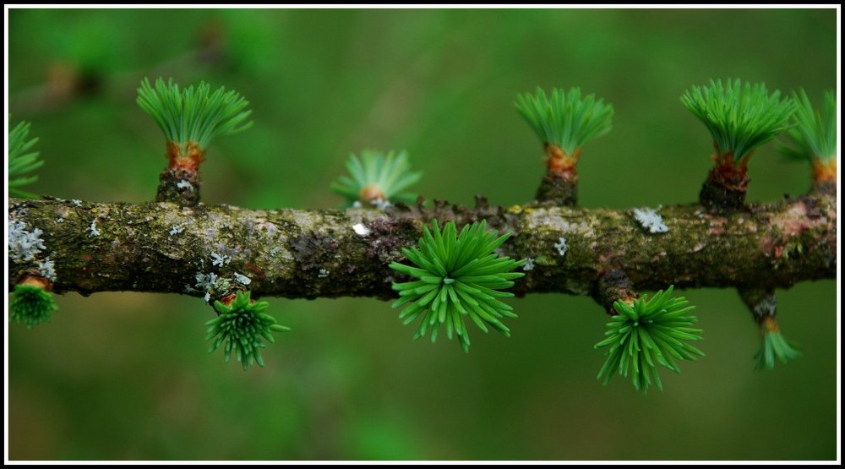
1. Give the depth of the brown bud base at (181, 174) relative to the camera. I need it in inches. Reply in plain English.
The brown bud base at (181, 174) appears at a camera distance of 5.9 inches.
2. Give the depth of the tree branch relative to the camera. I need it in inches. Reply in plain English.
The tree branch appears at a camera distance of 5.8 inches.
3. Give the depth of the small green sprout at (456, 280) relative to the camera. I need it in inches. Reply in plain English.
The small green sprout at (456, 280) appears at a camera distance of 5.5 inches.
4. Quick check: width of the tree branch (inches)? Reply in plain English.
The tree branch is roughly 0.6 inches across.
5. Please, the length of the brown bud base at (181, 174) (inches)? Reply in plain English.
The object referred to as the brown bud base at (181, 174) is roughly 0.4 inches long.
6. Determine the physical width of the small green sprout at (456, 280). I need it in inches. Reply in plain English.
Side to side, the width of the small green sprout at (456, 280) is about 0.8 inches.
